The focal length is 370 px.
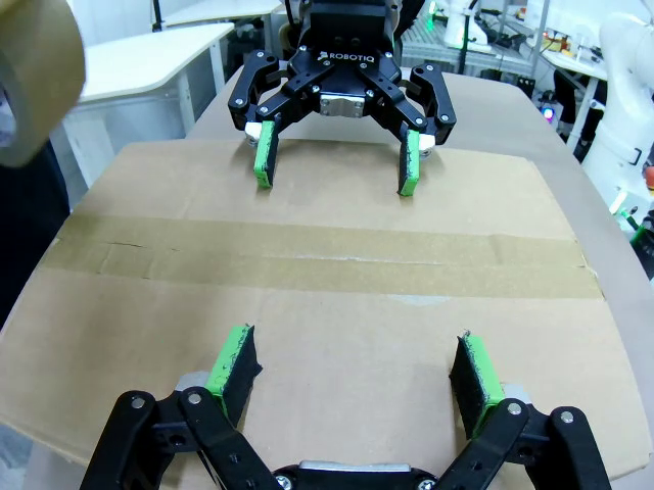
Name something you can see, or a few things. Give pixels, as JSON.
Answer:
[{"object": "box", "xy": [327, 337]}, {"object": "tape roll", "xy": [35, 77]}]

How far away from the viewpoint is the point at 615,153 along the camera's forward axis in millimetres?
602

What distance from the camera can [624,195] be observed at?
0.641 m

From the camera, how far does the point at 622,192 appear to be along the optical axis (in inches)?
25.29
